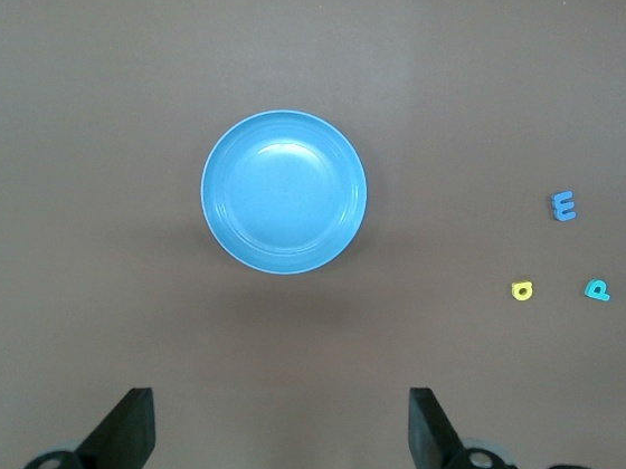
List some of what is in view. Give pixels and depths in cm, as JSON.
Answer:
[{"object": "blue plate", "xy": [284, 191], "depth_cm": 53.3}]

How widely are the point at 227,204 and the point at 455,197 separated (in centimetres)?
28.5

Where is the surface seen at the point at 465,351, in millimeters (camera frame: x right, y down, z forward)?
(209, 160, 593)

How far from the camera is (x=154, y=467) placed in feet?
2.026

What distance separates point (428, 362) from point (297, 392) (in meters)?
0.185

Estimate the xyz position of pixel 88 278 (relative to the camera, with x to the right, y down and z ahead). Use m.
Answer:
(-0.291, 0.057, 0.557)

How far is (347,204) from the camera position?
53.1 centimetres

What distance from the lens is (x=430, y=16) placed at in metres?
0.503

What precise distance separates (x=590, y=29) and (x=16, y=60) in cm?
67.8

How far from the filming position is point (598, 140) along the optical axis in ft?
1.768

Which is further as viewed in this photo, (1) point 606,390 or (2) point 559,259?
(1) point 606,390

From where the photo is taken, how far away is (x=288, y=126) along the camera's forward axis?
513mm

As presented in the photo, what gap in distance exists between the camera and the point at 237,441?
61.3cm

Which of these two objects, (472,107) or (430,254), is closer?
(472,107)

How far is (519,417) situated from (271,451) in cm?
35.9

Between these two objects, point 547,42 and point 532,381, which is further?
point 532,381

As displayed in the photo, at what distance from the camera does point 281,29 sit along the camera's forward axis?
50.1 centimetres

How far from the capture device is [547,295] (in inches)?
22.83
